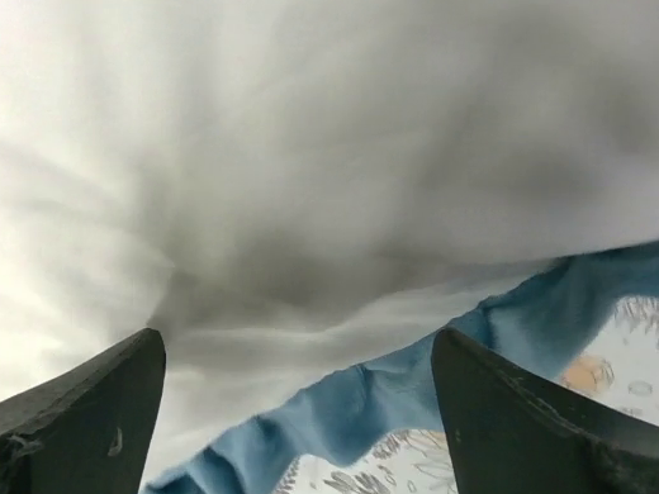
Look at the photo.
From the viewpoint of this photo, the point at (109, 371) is 4.2 in away.
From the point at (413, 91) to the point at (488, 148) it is 1.1 in.
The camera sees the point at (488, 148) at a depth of 6.4 in.
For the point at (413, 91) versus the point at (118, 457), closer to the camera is the point at (118, 457).
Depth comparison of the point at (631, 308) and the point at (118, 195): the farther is the point at (631, 308).
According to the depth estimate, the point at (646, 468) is 2.3 in from the camera.
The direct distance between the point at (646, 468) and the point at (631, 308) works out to 7.8 in.
